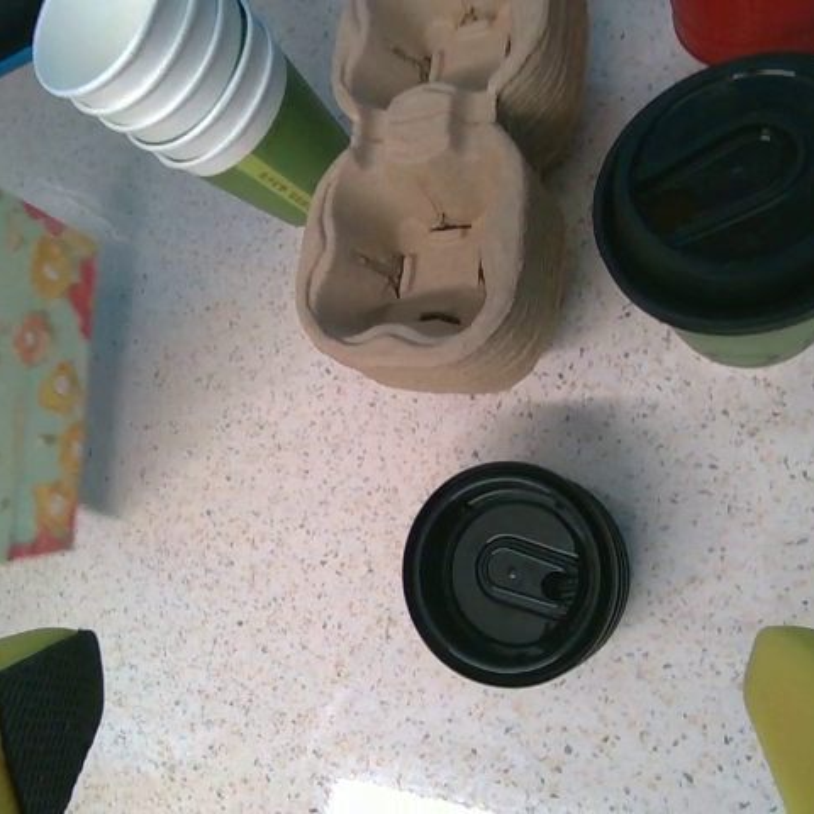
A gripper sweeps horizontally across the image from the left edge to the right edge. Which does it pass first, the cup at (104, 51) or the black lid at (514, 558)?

the cup

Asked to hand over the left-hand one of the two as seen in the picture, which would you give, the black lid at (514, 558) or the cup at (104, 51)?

the cup

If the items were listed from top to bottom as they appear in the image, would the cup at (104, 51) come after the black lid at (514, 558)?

no

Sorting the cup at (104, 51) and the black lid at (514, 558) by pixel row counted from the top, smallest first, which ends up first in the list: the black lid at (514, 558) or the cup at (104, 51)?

the cup

